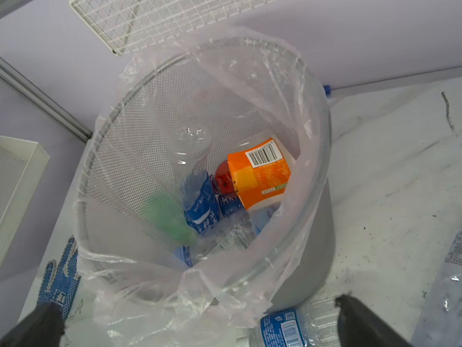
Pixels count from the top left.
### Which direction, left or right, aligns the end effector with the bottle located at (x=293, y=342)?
right

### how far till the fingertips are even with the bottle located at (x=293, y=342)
5.7 inches

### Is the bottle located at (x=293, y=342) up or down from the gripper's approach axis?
down

